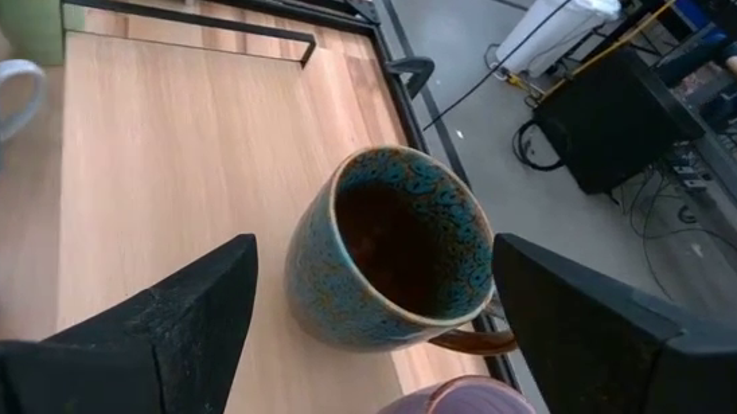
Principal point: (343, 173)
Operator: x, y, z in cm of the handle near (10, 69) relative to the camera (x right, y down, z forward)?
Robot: -26.3, -8.5, 34.5
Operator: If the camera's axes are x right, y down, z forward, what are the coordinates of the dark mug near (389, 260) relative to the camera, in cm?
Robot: 3.2, 5.6, 29.4
